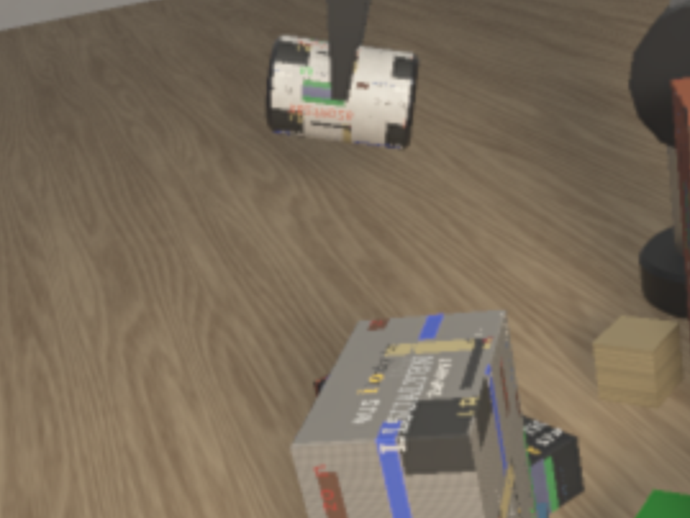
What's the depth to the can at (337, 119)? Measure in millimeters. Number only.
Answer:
888
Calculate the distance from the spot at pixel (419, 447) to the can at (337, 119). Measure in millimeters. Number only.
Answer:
542
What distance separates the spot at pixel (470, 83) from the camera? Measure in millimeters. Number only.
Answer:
1607
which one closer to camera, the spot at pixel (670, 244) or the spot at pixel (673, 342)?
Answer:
spot at pixel (673, 342)
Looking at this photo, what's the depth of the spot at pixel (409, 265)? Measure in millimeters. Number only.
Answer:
1010
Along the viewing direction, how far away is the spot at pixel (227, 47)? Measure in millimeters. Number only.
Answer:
2212
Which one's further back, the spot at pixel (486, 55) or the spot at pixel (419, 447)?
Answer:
spot at pixel (486, 55)
